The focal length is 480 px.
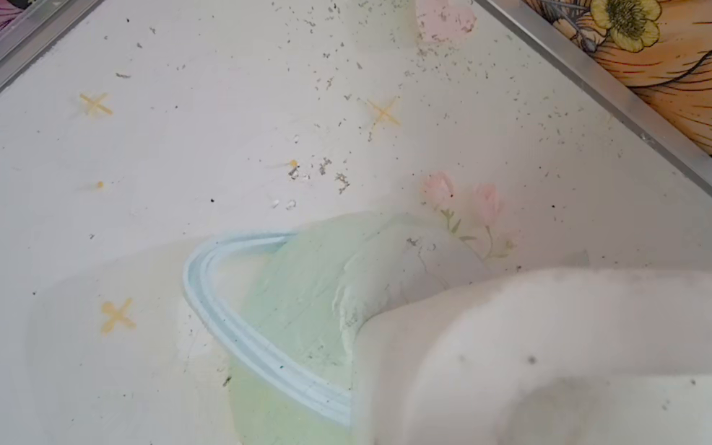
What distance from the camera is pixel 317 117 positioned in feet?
1.193

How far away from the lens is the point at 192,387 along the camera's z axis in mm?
328

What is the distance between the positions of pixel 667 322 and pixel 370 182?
293 millimetres

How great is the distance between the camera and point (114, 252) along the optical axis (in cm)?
34.6

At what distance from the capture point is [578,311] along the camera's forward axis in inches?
2.60

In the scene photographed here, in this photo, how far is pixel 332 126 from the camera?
362 millimetres

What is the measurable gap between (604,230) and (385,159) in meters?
0.175

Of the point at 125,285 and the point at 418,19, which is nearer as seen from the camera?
the point at 125,285

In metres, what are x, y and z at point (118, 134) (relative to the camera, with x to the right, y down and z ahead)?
(-0.157, -0.057, 0.363)

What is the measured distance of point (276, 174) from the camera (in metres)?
0.355

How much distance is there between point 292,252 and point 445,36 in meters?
0.198

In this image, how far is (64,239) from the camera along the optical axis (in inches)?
13.73

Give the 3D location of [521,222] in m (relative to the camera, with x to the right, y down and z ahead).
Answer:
(0.125, 0.000, 0.347)

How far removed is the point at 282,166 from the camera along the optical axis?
35.6 cm

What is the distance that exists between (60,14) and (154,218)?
0.161 metres

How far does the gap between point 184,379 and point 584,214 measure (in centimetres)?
29.7

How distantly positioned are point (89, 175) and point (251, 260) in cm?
11.9

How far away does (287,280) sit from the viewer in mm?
340

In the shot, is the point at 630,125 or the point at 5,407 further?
the point at 630,125

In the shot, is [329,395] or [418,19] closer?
[329,395]

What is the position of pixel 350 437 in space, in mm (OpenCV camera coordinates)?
(0, 128, 318)
